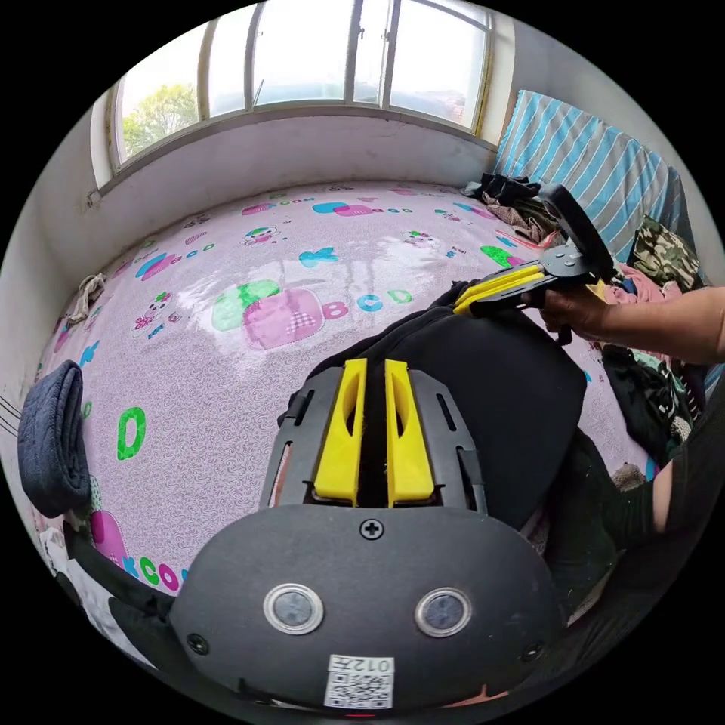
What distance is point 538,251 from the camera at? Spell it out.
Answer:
seven hundred millimetres
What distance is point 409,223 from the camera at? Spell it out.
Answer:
six hundred fifty-eight millimetres
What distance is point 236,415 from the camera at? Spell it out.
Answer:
two hundred sixty-four millimetres
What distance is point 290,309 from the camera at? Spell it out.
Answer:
three hundred eighty-one millimetres
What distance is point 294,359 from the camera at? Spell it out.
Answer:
three hundred twenty-one millimetres
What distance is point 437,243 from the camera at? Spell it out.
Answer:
five hundred seventy-eight millimetres
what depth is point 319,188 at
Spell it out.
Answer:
nine hundred forty-five millimetres
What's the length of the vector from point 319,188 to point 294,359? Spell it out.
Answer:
one thousand two hundred millimetres
